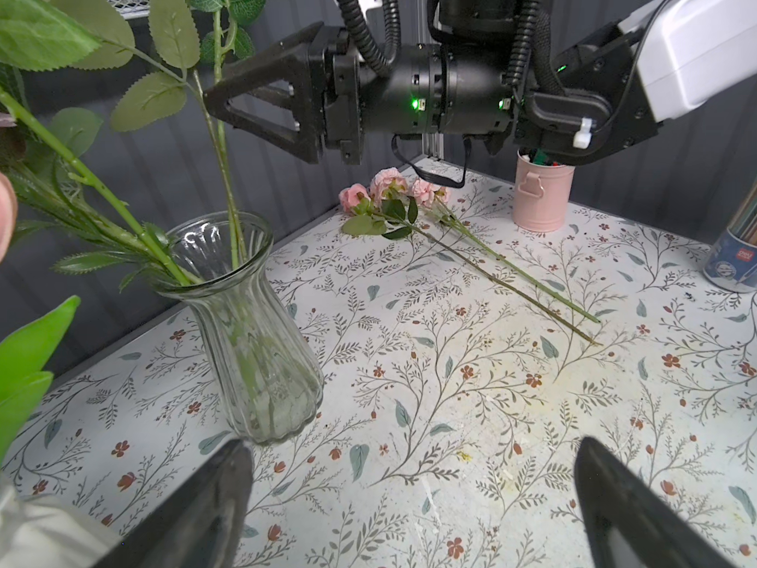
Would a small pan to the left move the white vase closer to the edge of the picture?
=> no
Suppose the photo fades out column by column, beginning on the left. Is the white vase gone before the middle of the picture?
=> yes
